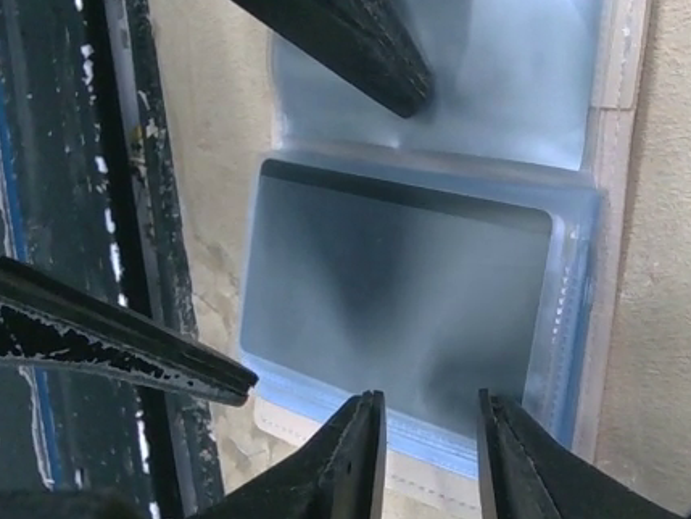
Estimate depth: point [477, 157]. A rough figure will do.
16 centimeters
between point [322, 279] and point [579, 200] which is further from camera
point [322, 279]
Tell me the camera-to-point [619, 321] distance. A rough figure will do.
15 centimeters
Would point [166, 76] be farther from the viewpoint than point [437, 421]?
yep
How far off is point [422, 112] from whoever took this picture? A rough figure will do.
17 centimeters
